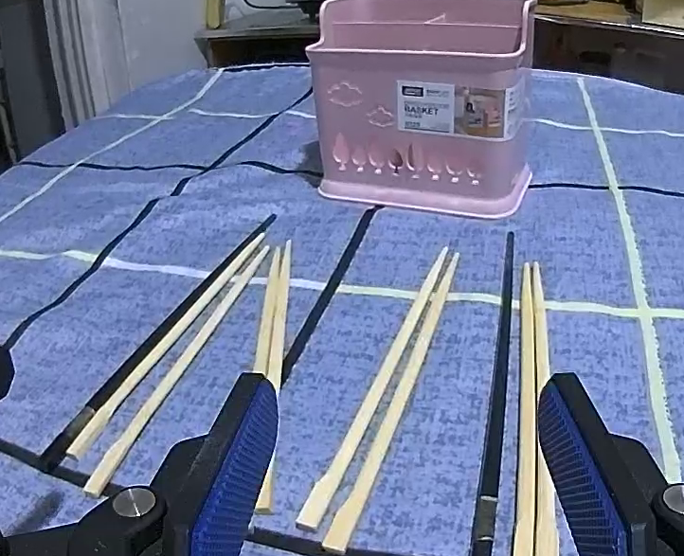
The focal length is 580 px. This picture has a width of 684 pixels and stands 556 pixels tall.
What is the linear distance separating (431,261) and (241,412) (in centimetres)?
24.5

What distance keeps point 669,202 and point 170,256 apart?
0.345 m

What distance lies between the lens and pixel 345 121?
0.391m

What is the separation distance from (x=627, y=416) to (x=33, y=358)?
295mm

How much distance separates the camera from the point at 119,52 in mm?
1252

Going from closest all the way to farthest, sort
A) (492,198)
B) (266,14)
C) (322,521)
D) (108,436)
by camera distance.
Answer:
(322,521)
(108,436)
(492,198)
(266,14)

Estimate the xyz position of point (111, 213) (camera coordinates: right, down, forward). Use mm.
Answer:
(-177, -47, 419)

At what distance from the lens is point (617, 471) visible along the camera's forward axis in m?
0.078

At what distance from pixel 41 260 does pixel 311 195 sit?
0.205 meters

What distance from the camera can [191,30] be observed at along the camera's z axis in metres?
1.416

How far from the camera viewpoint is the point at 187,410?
249 mm

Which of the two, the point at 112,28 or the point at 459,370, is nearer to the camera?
the point at 459,370

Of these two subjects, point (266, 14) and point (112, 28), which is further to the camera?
point (266, 14)

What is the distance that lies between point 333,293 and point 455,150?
0.423 ft

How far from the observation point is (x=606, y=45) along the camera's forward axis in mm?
1396

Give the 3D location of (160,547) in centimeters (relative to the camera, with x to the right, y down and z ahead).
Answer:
(-2.6, 3.8, 7.4)

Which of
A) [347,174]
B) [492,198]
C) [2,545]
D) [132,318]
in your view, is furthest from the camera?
[347,174]

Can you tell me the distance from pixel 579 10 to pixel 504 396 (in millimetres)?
1214

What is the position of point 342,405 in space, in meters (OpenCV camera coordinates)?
(0.000, 0.055, 0.246)

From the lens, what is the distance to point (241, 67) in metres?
0.764

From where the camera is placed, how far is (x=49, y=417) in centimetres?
24.7

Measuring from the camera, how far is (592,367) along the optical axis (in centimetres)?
24.5

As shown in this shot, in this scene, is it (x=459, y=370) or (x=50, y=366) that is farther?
(x=50, y=366)
